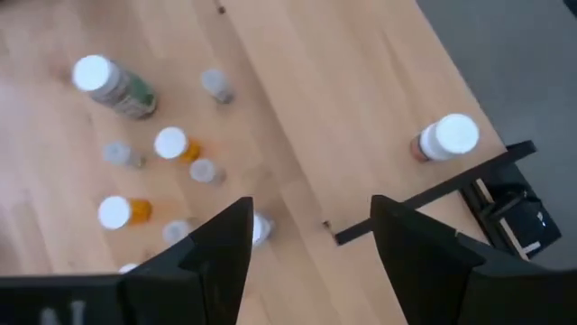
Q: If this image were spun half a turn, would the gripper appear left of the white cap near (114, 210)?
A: yes
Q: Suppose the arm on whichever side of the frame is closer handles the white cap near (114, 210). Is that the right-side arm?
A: no
